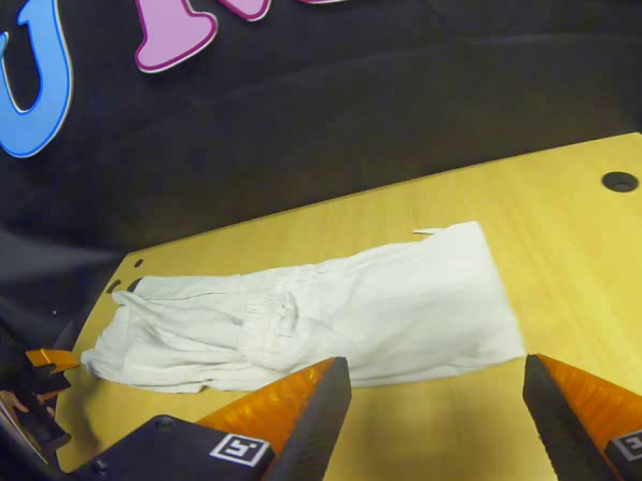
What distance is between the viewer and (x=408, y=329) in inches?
10.98

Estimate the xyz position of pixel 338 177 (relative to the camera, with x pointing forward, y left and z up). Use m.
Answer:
(0.525, -0.025, 0.110)

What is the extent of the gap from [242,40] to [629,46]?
532 millimetres

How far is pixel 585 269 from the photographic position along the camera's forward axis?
27.2 cm

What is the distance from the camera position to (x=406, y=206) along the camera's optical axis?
1.580ft

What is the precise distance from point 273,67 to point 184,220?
14.60 inches

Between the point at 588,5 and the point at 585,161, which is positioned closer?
the point at 588,5

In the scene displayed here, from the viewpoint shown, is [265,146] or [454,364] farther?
[265,146]

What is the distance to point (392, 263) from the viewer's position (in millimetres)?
346

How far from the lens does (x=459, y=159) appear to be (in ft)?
1.566

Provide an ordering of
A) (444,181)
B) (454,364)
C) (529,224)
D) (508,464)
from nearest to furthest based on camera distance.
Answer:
(508,464)
(454,364)
(529,224)
(444,181)

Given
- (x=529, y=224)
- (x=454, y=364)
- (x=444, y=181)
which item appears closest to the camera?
(x=454, y=364)

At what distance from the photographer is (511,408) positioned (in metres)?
0.212

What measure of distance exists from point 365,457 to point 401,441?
0.116 ft

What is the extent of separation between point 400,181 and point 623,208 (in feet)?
1.099

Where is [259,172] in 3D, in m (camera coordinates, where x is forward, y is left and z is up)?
(0.525, 0.101, 0.115)

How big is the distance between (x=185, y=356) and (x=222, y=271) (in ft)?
0.585

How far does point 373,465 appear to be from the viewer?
0.226m

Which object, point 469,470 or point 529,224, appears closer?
point 469,470

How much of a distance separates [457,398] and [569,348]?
0.109 m

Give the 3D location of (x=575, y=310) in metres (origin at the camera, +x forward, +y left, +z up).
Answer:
(0.246, -0.226, -0.080)

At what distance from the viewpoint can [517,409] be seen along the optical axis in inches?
8.19

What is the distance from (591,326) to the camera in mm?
225
